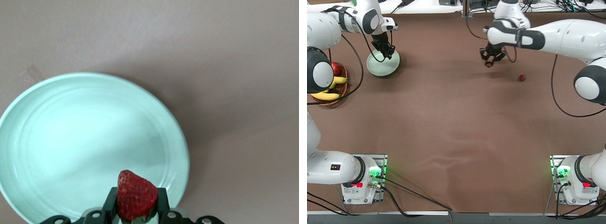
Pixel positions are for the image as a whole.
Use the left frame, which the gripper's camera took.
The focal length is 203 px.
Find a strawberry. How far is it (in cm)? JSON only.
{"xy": [136, 196], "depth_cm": 13.3}
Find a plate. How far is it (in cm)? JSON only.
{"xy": [60, 147], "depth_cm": 22.1}
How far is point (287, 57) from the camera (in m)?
0.20
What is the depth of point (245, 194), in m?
0.25
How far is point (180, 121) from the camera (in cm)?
22.1
